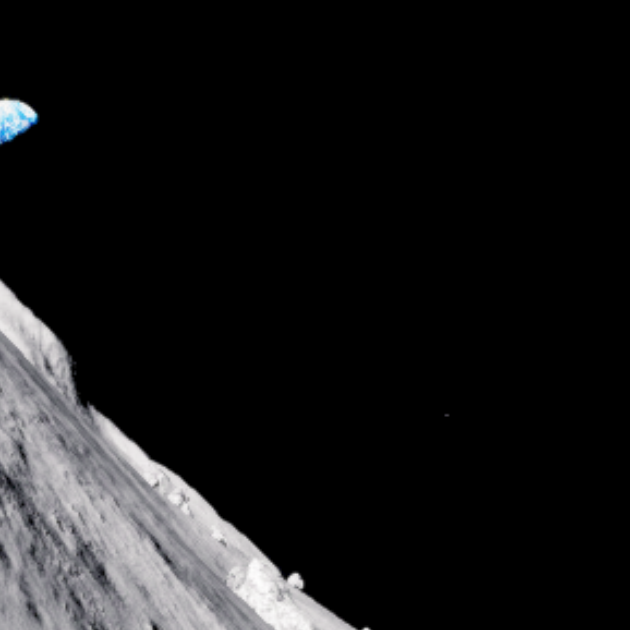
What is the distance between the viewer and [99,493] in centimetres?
3322

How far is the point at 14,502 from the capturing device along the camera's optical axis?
1818 centimetres

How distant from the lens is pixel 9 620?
12.0m

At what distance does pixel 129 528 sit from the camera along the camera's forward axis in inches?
1278

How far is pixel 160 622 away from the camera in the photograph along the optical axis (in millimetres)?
21974

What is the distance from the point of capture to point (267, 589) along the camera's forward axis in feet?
234

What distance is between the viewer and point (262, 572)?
241ft

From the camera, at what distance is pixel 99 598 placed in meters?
18.1

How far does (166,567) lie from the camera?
3236 cm

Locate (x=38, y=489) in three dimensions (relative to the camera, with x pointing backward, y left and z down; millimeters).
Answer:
(-21909, 9343, 5896)
